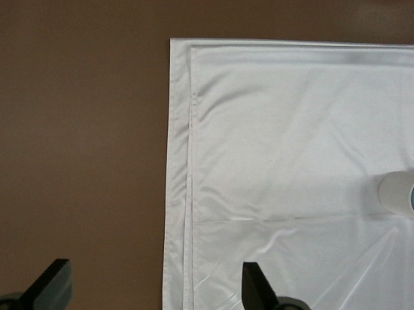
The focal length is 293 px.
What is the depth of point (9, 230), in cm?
58.6
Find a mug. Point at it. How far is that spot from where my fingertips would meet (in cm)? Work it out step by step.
Where the fingertips would meet: pixel (157, 275), depth ≈ 16.4 cm
Mug: pixel (394, 195), depth ≈ 55.3 cm
Ahead = object depth - fingertip depth = 55.3 - 16.4 = 38.9 cm
Right of the fingertips ≈ 43.0 cm
Down from the fingertips ≈ -0.4 cm
Straight-line distance = √(ahead² + right² + down²) = √(38.9² + 43.0² + (-0.4)²) = 58.0 cm
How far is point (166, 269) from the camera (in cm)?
59.5
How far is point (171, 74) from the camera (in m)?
0.58
